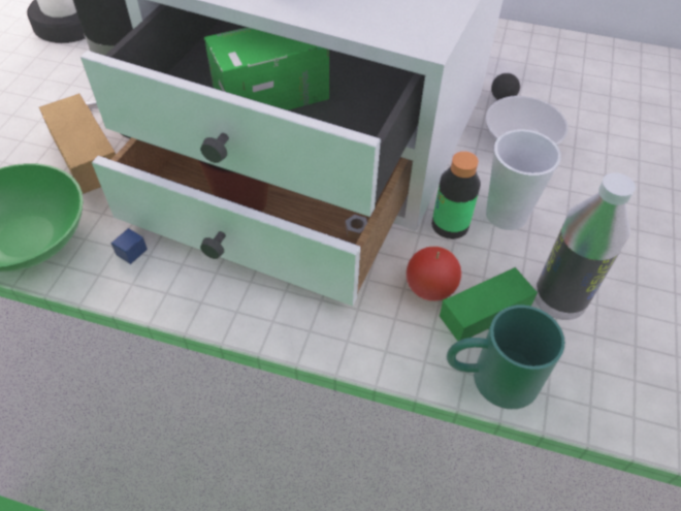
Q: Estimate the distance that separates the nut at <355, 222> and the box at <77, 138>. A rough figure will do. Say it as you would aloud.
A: Three hundred eighty-six millimetres
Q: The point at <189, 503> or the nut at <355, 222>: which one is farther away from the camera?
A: The point at <189, 503>
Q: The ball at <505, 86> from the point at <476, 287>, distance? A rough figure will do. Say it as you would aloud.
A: Three hundred seventy-one millimetres
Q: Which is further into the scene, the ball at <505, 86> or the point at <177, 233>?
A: The ball at <505, 86>
